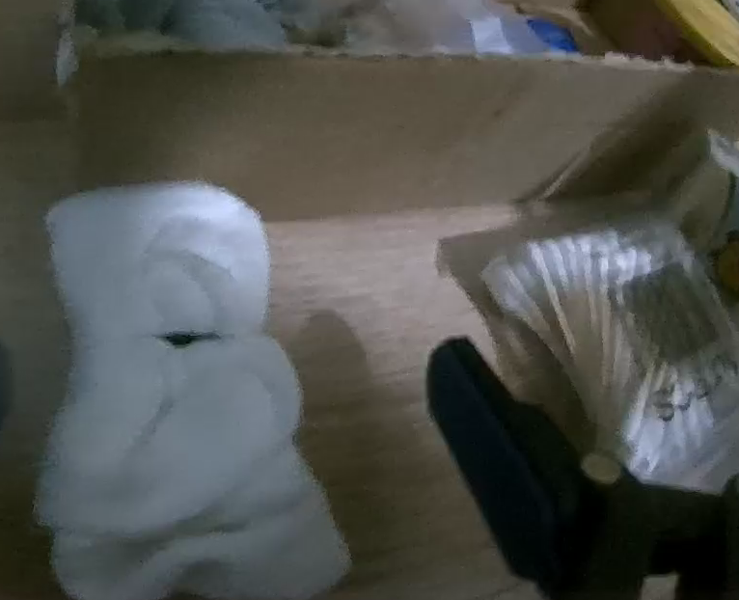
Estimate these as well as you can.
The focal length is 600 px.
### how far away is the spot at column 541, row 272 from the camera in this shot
around 15.4 cm

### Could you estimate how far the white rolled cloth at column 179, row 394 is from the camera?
around 10.4 cm

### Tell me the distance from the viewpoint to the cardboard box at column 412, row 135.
around 13.7 cm

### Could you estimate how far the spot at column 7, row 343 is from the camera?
around 12.0 cm

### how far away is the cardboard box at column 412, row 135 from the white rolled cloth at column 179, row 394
around 7.9 cm

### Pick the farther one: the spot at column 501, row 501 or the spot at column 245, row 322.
the spot at column 245, row 322

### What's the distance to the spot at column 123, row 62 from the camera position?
around 9.0 cm

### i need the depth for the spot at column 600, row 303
around 14.8 cm

